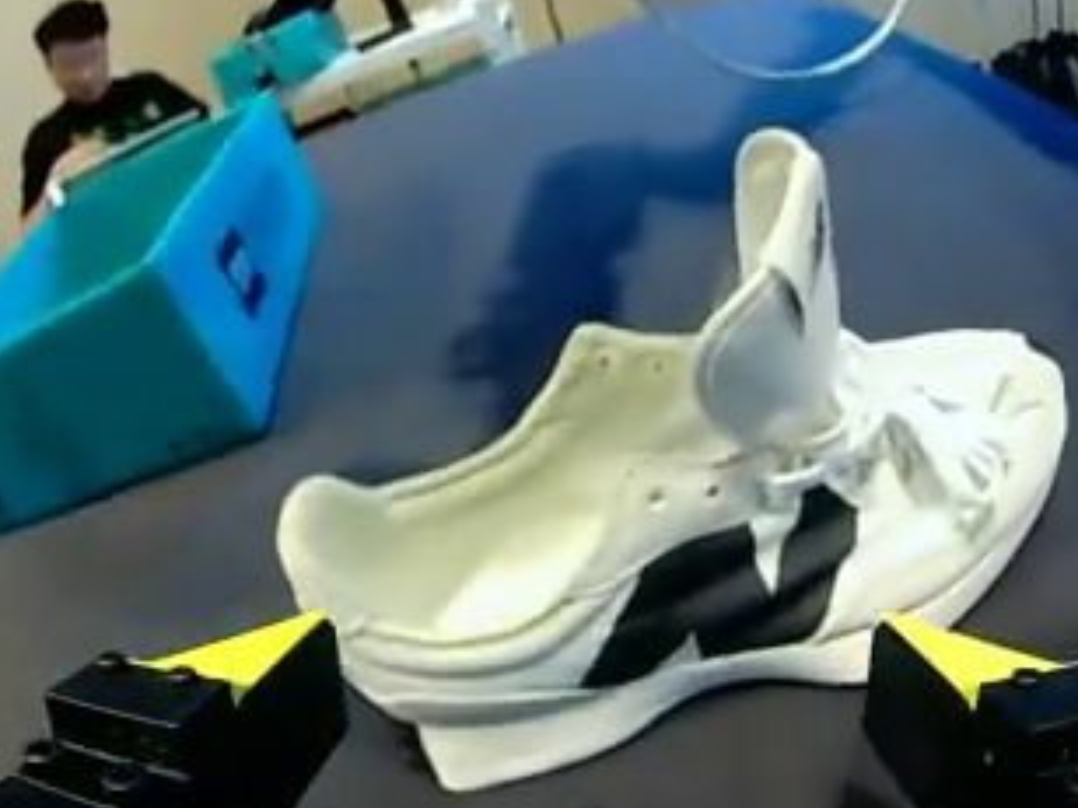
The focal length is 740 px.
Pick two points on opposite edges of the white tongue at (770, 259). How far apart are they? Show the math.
Physical span ≈ 8.2 cm
Edges: (762, 446), (777, 132)
Apparent span = sqrt((777 - 762)^2 + (446 - 132)^2) = 314 px
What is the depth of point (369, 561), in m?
0.22
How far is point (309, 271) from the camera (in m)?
0.61
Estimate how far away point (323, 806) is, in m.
0.24
